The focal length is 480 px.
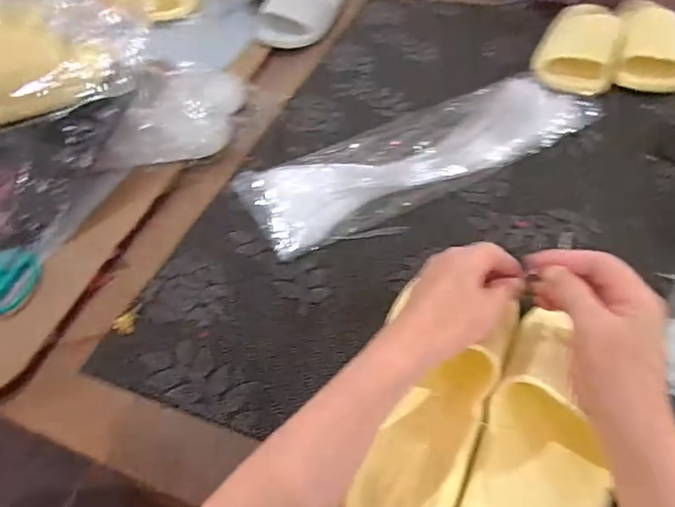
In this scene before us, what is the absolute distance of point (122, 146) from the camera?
0.585 meters

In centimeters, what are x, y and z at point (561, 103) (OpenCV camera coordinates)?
(29.8, -20.0, 63.4)

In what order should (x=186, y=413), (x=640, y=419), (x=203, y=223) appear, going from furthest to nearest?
(x=203, y=223) → (x=186, y=413) → (x=640, y=419)

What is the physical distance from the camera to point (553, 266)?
0.353 m

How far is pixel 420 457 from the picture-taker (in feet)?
1.218

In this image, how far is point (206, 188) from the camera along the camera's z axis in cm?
63.0

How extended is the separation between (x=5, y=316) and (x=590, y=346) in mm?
533

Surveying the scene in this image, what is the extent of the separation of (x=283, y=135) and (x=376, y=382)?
1.523 feet

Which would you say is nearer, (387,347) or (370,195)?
(387,347)

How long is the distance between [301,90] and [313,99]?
2.9 cm

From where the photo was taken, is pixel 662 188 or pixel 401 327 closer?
pixel 401 327

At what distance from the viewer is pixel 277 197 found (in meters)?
0.556

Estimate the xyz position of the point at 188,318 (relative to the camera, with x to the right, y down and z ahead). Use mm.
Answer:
(-151, 66, 483)

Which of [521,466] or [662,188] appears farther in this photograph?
[662,188]

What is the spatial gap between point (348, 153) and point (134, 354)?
34.6cm

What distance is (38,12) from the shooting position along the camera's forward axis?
2.109 ft

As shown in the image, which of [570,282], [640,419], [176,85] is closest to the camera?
[640,419]

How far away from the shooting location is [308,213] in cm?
54.7

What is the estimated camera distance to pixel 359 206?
0.567m

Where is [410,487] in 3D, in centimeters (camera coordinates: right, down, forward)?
(5.5, 17.5, 35.7)

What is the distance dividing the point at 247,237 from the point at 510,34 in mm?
589

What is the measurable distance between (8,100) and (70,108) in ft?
0.193

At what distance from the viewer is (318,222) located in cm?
54.4
